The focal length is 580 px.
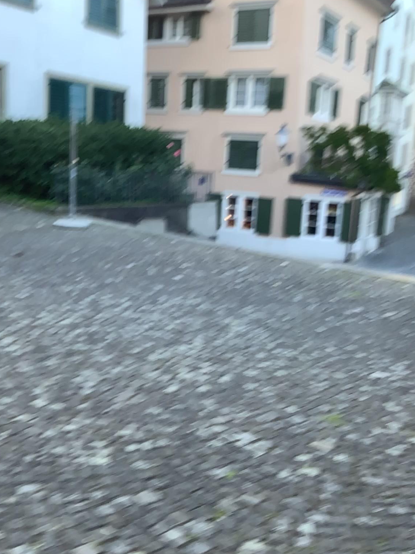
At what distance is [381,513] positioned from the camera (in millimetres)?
2405

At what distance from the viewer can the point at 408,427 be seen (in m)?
3.36

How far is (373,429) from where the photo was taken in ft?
10.7

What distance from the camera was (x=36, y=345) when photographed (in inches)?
163

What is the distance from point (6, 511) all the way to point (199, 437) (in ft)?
3.35

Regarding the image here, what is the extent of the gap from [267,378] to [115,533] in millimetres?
1986

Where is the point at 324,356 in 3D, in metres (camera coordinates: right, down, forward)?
(0.92, 0.63, 4.59)

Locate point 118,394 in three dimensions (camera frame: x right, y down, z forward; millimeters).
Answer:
(-512, 675, 3408)

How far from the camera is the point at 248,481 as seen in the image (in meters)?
2.56

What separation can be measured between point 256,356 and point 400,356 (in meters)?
1.30

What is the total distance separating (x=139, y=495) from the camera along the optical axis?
2.37m

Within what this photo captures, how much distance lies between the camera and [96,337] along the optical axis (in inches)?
176

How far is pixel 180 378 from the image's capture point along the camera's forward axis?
3787 millimetres

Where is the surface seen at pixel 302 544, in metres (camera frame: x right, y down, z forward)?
(0.35, 0.97, 2.16)

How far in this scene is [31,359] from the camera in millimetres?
3867

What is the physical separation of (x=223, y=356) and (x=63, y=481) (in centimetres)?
206
